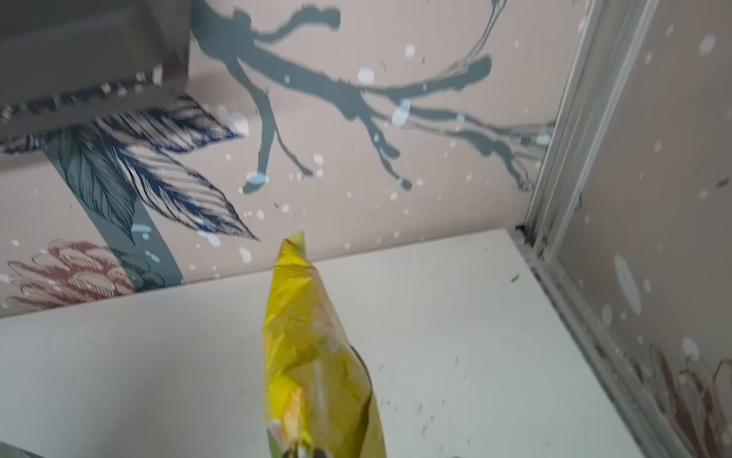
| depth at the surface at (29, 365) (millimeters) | 468 |
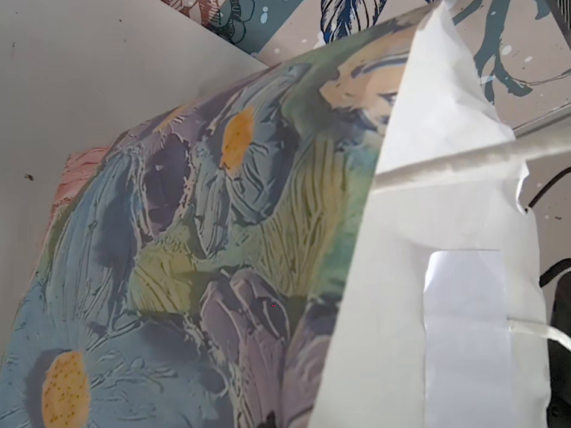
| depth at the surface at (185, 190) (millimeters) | 131 |
